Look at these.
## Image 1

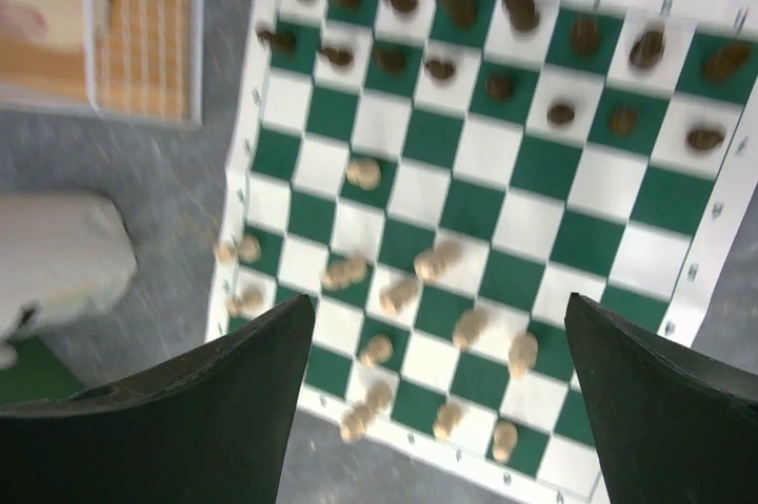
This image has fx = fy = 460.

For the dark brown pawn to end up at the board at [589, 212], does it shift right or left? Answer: left
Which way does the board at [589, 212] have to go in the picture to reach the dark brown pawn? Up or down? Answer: up
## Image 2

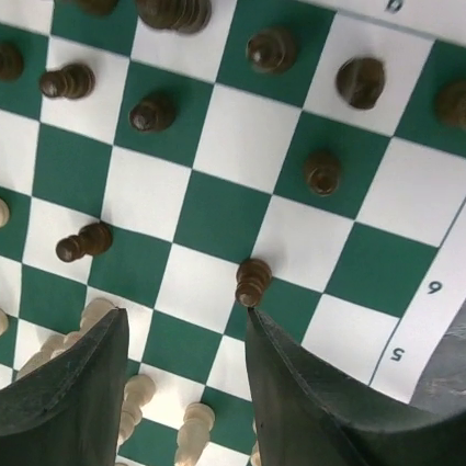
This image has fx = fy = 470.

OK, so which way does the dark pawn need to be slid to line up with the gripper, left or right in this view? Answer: right
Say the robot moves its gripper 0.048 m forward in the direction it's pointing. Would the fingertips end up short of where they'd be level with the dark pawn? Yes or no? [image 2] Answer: yes
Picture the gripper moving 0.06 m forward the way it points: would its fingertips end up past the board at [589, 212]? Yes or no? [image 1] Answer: no
